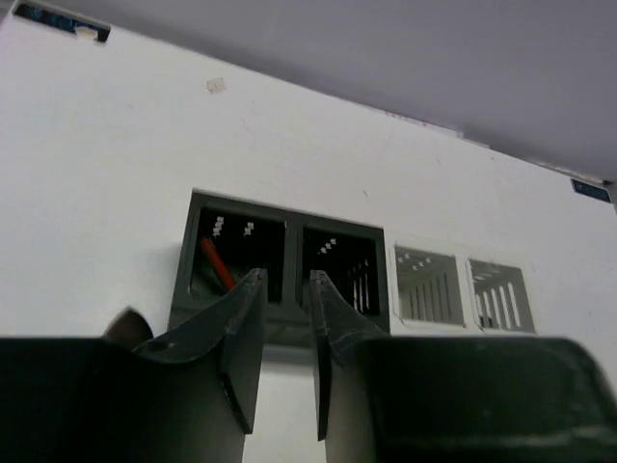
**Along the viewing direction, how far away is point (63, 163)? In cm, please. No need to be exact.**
Close to 43 centimeters.

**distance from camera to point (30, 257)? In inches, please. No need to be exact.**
Around 15 inches.

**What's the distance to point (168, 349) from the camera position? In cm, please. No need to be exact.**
Estimated at 7 centimeters.

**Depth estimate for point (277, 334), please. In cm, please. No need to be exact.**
35 centimeters from the camera.

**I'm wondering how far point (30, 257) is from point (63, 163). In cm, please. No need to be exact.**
roughly 11 centimeters

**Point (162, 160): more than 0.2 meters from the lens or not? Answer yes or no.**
Yes.

